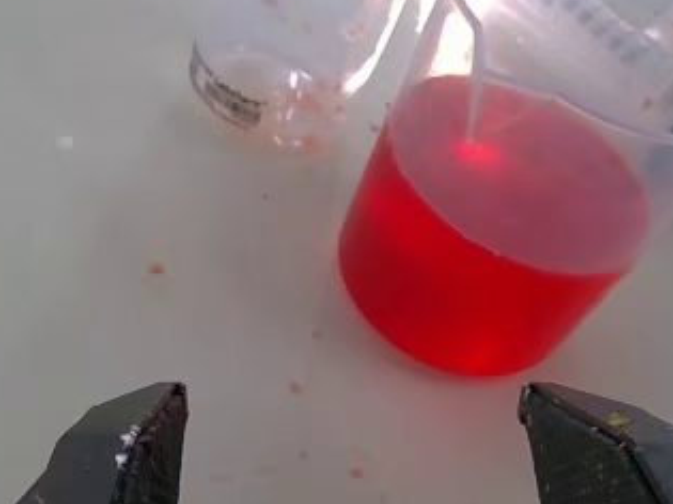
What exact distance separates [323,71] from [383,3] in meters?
0.029

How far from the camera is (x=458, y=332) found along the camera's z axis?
0.827 feet

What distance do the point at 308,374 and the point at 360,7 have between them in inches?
4.73

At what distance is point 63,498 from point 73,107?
0.253 m

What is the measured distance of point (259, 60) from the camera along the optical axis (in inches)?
11.56

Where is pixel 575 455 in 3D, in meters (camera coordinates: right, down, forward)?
(0.025, 0.022, 0.088)

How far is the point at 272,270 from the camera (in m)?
0.277

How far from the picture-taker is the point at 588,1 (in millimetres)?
268

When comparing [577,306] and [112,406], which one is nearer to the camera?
[112,406]

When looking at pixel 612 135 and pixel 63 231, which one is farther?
pixel 63 231

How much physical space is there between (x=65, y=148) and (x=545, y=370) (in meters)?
0.178

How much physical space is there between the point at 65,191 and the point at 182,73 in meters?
0.082

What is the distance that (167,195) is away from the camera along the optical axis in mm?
286

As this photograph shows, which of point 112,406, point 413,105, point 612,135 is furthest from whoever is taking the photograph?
point 413,105

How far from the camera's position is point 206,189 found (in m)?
0.294

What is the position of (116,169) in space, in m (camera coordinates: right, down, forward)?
(-0.075, -0.028, 0.287)

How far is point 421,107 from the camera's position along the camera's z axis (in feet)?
0.792

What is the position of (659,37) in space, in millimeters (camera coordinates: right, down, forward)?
(95, -63, 263)

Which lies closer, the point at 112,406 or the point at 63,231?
the point at 112,406

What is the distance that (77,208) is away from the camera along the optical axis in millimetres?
269

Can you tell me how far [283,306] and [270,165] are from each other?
0.066m

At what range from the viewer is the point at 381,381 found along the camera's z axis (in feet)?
0.850

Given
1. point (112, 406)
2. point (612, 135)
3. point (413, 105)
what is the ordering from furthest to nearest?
point (413, 105), point (612, 135), point (112, 406)
